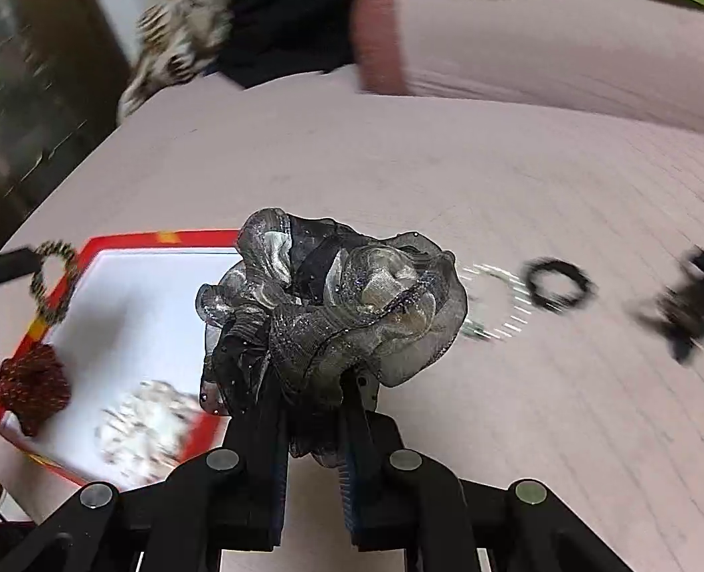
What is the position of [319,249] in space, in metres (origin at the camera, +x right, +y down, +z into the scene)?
(-0.010, -0.012, 0.129)

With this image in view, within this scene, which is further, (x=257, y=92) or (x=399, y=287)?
(x=257, y=92)

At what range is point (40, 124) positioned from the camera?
2.776ft

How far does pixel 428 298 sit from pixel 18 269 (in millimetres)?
238

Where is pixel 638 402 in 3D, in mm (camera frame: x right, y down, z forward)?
(199, 80, 226)

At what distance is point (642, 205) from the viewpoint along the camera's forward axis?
0.331 meters

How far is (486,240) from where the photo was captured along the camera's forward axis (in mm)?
347

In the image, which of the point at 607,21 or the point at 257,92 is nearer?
the point at 607,21

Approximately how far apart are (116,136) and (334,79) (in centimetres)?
47.1

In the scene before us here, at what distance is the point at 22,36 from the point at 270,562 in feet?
4.231

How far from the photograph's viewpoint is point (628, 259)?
29.9 centimetres

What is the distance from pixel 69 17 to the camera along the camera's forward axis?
796 millimetres

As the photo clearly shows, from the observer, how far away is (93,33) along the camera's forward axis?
2.901 ft

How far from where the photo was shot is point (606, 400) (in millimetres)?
234

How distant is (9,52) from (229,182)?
918 millimetres

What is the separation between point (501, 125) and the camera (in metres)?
0.465

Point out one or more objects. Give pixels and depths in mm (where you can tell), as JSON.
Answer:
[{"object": "pink bolster", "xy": [566, 43], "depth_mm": 431}, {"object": "tray", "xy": [124, 238], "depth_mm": 420}, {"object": "dark red scrunchie", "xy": [34, 378], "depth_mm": 287}, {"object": "black hair tie", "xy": [557, 281]}, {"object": "white scrunchie", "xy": [144, 423], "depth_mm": 250}]

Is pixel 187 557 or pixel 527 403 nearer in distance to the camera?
pixel 187 557
